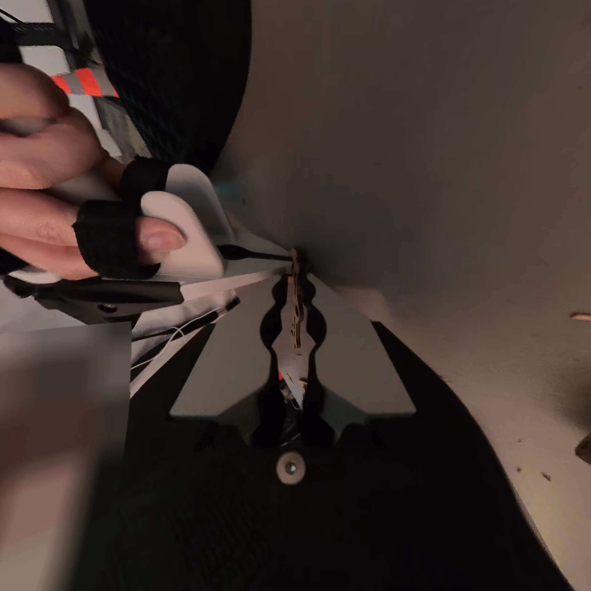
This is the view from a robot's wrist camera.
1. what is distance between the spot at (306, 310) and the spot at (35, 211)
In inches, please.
5.8 in
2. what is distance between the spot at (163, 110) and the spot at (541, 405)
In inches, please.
9.1 in
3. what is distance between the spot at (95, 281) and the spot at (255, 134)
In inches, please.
4.4 in
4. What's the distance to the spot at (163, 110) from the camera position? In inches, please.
5.9 in
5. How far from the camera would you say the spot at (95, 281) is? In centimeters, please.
12.9 cm
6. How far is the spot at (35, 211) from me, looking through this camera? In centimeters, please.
10.1 cm
